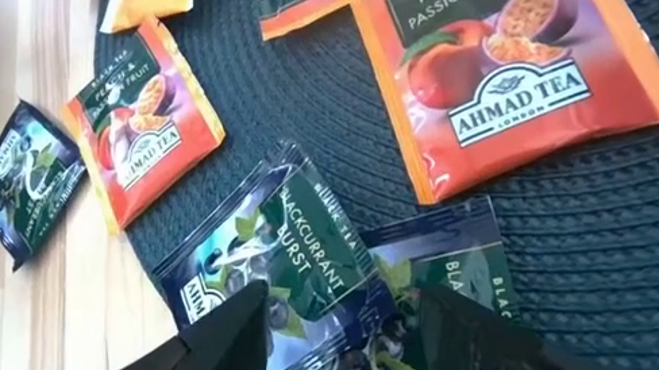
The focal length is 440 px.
If a card slides sideways across the lens and the dark blackcurrant sachet at column 326, row 295 is still visible after the orange tea sachet at column 520, row 73 is hidden, which side did the card come from, left or right?

Right.

From the camera's view, a person staring at the orange tea sachet at column 520, row 73 hears 'look at the dark blackcurrant sachet at column 326, row 295'. Which way do they turn, left or right?

Left.

